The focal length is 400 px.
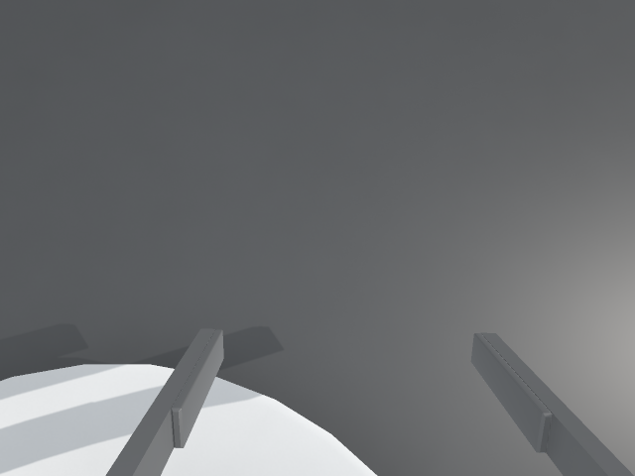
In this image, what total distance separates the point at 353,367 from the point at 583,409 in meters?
0.096

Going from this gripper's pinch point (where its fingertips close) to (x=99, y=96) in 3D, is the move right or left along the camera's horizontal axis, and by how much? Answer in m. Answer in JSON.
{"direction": "left", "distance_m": 0.108}

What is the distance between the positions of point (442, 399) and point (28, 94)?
0.726ft

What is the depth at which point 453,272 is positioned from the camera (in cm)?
17.2

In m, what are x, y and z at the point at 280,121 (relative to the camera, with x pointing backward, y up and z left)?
(-0.183, 0.054, 0.017)

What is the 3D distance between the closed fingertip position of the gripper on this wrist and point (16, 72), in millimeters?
191

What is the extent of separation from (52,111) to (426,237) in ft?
0.575

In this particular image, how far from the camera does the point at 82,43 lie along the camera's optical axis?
0.610 ft

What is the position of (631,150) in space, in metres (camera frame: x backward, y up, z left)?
(-0.194, 0.043, -0.154)

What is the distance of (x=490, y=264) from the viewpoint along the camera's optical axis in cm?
17.4

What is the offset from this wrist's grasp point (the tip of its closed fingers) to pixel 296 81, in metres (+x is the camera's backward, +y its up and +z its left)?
(-0.071, 0.107, 0.019)

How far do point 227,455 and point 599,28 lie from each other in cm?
27.1

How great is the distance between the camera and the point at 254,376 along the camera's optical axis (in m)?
0.155

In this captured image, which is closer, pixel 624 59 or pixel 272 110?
pixel 272 110

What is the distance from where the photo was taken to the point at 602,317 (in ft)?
0.563

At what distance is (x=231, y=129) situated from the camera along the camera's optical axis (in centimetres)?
18.1

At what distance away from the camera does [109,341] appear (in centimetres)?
15.4

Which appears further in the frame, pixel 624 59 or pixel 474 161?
pixel 624 59

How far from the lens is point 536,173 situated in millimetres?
187

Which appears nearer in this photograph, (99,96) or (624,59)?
(99,96)

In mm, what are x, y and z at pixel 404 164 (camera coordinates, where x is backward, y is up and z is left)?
(-183, 34, -40)

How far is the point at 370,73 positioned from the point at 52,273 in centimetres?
16.6

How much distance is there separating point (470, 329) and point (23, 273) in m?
0.183

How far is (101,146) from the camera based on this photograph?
0.174 m
